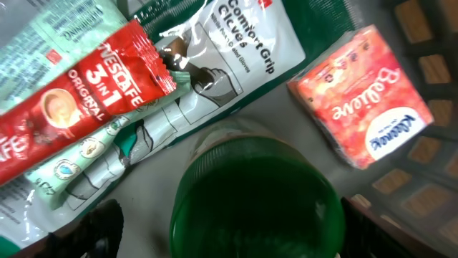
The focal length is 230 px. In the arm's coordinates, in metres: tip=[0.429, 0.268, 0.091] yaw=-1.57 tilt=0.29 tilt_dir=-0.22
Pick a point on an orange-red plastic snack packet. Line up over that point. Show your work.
Orange-red plastic snack packet: pixel (119, 78)
Where the gripper would land: (227, 211)
Offset right in the picture ≈ -0.047 m
Offset up in the picture ≈ 0.054 m
Picture right, in the arm's axes = (cos(yaw), sin(yaw)) = (cos(-1.57), sin(-1.57)) = (0.001, -1.000)
Picture up, in the arm's axes = (-sin(yaw), cos(yaw)) = (1.000, 0.001)
Move = offset right · picture right + offset up · picture up = -0.047 · (0.001, -1.000) + 0.054 · (1.000, 0.001) = (0.054, 0.047) m
Target = tip + move = (0.429, 0.268) + (0.054, 0.047) = (0.483, 0.315) m
Distance to move = √(0.054² + 0.047²) = 0.072 m
Lined up to begin with (within 0.02 m)? 0.072 ≥ 0.02, so no
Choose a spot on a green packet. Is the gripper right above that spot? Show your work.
Green packet: pixel (51, 175)
Where the gripper would land: (227, 211)
Offset right in the picture ≈ -0.090 m
Offset up in the picture ≈ 0.005 m
Picture right, in the arm's axes = (cos(yaw), sin(yaw)) = (cos(-1.57), sin(-1.57)) = (0.001, -1.000)
Picture up, in the arm's axes = (-sin(yaw), cos(yaw)) = (1.000, 0.001)
Move = offset right · picture right + offset up · picture up = -0.090 · (0.001, -1.000) + 0.005 · (1.000, 0.001) = (0.005, 0.090) m
Target = tip + move = (0.429, 0.268) + (0.005, 0.090) = (0.434, 0.358) m
Distance to move = √(0.005² + 0.090²) = 0.090 m
Lined up (within 0.02 m)? 0.090 ≥ 0.02, so no
